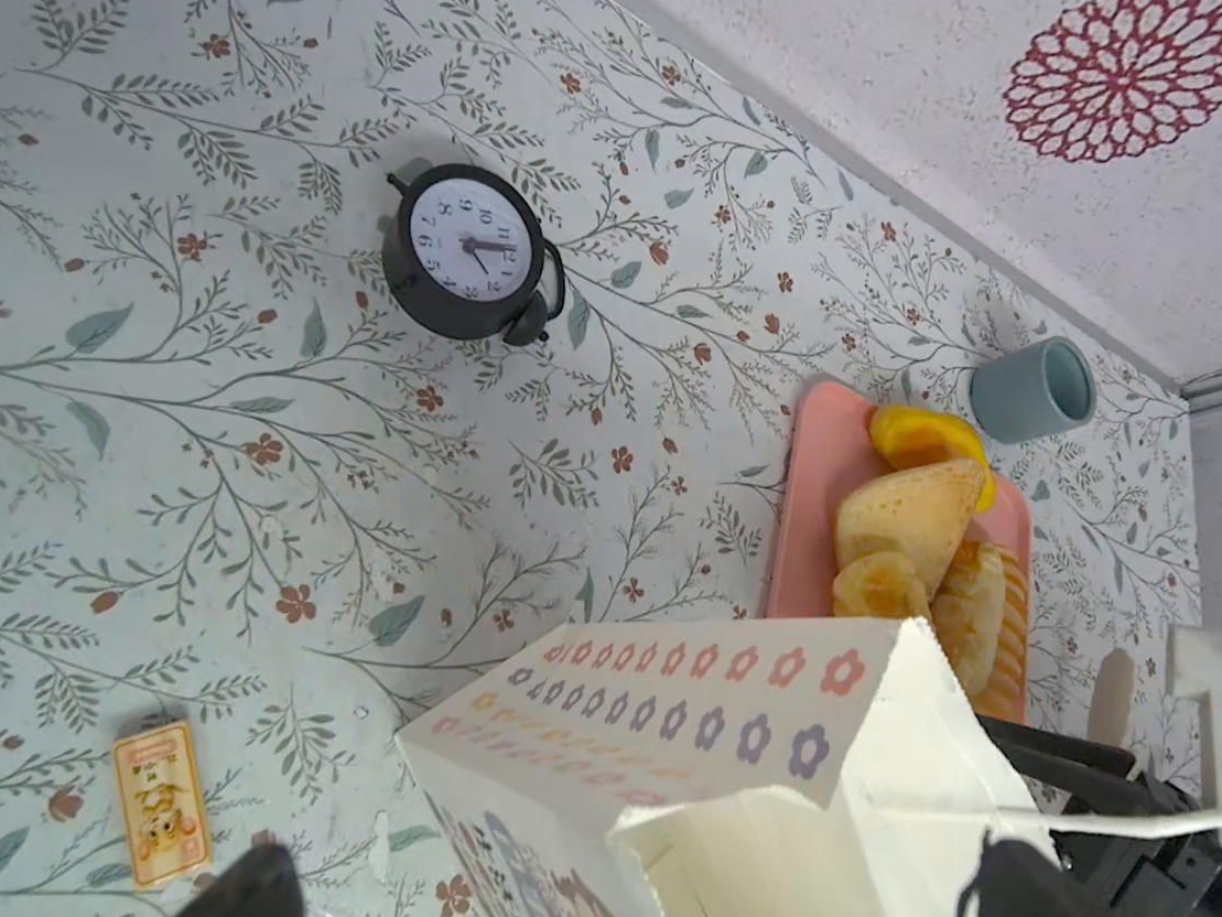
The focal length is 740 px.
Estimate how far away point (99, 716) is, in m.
0.33
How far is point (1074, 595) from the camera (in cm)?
69.9
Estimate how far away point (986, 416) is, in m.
0.67
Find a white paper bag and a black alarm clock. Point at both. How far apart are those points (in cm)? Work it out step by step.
White paper bag: pixel (663, 778), depth ~ 20.1 cm
Black alarm clock: pixel (465, 245), depth ~ 42.0 cm
Difference in the image plane ~ 22.4 cm
Depth difference = 42.0 - 20.1 = 21.9 cm
Straight-line distance = sqrt(difference in the image plane**2 + depth difference**2) = sqrt(22.4**2 + 21.9**2) = 31.3 cm
